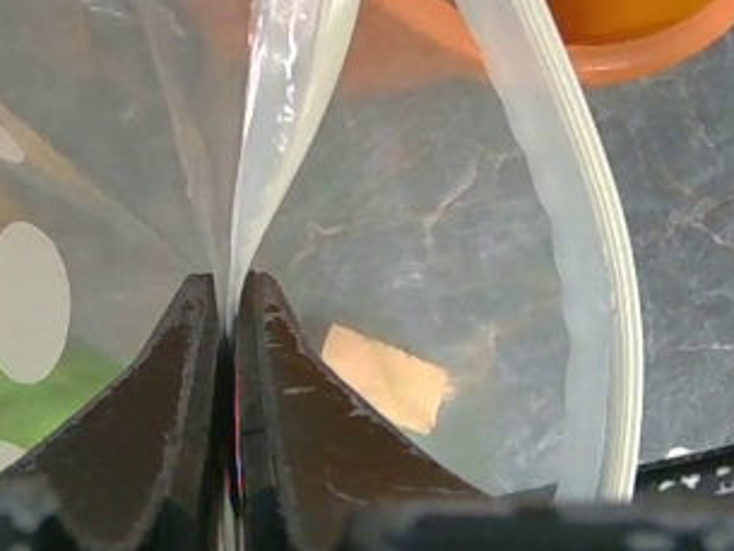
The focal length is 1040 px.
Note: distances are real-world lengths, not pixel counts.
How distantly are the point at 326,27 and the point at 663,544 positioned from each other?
96mm

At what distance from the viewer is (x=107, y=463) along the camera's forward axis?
3.26 inches

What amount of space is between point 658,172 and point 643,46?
0.20 m

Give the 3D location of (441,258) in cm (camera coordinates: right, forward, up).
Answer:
(2.7, 41.0, 0.7)

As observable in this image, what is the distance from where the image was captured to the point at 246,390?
0.10 meters

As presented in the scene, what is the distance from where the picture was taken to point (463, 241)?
0.41 metres

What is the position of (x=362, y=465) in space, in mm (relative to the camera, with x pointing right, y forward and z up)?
(-1, 84, -15)

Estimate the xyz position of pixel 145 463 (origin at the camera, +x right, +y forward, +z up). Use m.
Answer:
(-0.018, 0.083, -0.015)

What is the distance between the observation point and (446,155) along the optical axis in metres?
0.41

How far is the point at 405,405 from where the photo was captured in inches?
15.74

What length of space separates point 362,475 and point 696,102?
1.358 ft

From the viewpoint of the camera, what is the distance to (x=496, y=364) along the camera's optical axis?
419 mm

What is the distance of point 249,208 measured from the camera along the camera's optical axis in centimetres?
12.7

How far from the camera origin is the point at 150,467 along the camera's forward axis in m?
0.08

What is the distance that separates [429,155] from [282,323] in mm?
293

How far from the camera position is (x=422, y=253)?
40.6 cm
